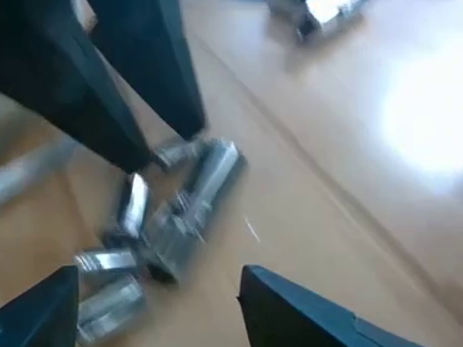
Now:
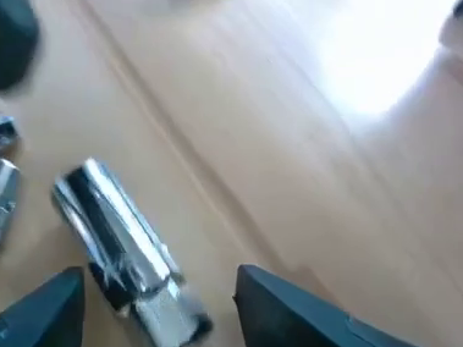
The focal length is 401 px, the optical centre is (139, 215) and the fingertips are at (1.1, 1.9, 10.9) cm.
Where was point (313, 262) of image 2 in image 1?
[460, 277]
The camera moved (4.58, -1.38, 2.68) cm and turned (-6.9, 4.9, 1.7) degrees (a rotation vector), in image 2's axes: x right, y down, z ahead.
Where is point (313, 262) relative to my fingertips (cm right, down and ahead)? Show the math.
Same point in image 1: (460, 277)
Lens distortion: small
With the camera's turn undone = (460, 277) rotated by (6.9, -4.9, -1.7) degrees = (405, 218)
Shift in x = 405 - 313 = 92 px
Pixels from centre = 405 - 139 = 266 px
Depth = (focal length · move right - pixels from centre · move ahead) / shift = (401 · 4.58 - 266 · 2.68) / 92 = (1836.58 - 712.88) / 92 = 1123.7 / 92 = 12.2 cm
Right of the camera = (x - centre x) · depth / focal length = (313 - 139) · 12.2 / 401 = 5.3 cm
Down from the camera = (y - centre y) · depth / focal length = (262 - 215) · 12.2 / 401 = 1.4 cm
From the fingertips = (right, down, depth) - fingertips = (5.3, 1.4, 12.2) - (1.1, 1.9, 10.9) = (4.2, -0.5, 1.3) cm
Is that point where the fingertips would close? maybe
